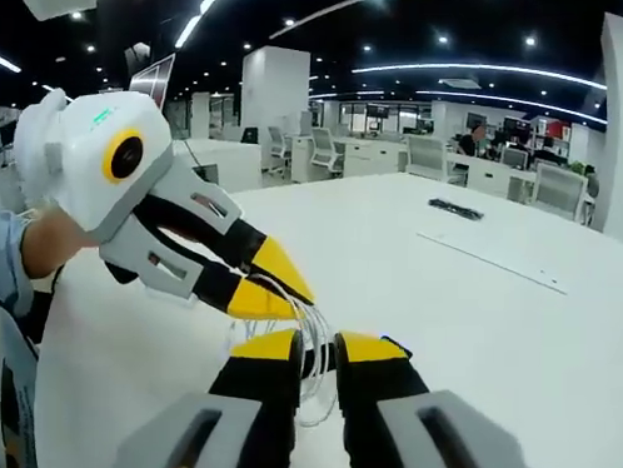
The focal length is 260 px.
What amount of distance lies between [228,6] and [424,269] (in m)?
4.70

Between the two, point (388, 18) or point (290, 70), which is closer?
point (388, 18)

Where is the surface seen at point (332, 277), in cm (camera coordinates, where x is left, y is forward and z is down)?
(-2.6, 32.7, 5.4)

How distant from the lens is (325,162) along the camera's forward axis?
3689 mm

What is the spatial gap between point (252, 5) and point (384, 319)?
4.64 meters

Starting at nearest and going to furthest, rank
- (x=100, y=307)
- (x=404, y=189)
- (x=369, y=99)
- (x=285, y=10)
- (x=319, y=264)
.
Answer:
(x=100, y=307) < (x=319, y=264) < (x=404, y=189) < (x=285, y=10) < (x=369, y=99)

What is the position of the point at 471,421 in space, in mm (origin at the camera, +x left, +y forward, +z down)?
(-44, 50, 54)

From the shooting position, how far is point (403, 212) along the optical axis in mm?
590

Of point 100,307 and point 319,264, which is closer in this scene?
point 100,307

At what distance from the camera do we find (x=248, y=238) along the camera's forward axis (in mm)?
145

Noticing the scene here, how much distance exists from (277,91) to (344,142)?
2371 millimetres

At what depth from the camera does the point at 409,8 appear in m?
2.54

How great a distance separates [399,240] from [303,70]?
18.390 ft

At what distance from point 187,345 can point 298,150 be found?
4.25m

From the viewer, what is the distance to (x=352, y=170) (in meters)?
3.29

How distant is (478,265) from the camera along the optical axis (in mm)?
353

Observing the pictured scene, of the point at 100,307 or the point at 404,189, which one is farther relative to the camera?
the point at 404,189

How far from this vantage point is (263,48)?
14.042ft

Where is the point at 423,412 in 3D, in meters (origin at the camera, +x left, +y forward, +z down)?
(-0.031, 0.058, 0.052)

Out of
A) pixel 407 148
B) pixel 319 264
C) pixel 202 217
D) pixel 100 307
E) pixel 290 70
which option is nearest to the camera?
pixel 202 217

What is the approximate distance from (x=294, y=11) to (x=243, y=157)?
119.36 inches

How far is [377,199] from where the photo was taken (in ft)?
2.23

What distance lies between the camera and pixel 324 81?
5.73m
